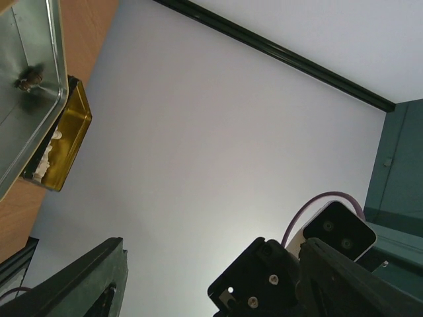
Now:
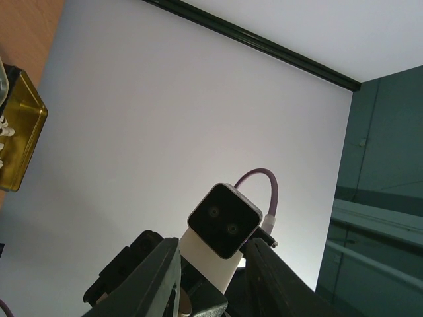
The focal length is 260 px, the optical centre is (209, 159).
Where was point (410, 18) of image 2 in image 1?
out of view
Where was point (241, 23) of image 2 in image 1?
[278, 40]
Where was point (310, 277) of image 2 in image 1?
hidden
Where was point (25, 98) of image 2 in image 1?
[73, 104]
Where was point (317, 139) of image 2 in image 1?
[347, 158]
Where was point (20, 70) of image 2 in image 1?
[77, 80]
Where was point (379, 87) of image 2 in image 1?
[408, 106]
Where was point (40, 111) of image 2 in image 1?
[85, 116]
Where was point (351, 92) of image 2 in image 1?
[384, 113]
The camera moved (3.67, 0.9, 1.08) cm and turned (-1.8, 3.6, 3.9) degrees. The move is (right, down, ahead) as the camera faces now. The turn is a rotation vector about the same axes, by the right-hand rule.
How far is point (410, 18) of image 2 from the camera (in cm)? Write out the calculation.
In image 1: out of view, so can't triangulate
Estimated depth ~ 57.4 cm
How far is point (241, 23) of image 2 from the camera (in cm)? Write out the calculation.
In image 1: (278, 40)
Lens distortion: small
Corrected for the turn = (278, 40) rotated by (1.8, -3.6, -3.9) degrees = (253, 28)
Parallax in x = 253 - 241 = 12 px
Pixels from centre = 253 - 209 = 44 px
Depth = (focal length * move right - pixels from centre * move ahead) / parallax = (260 * 3.67 - 44 * 1.08) / 12 = (954.2 - 47.52) / 12 = 906.68 / 12 = 75.6 cm
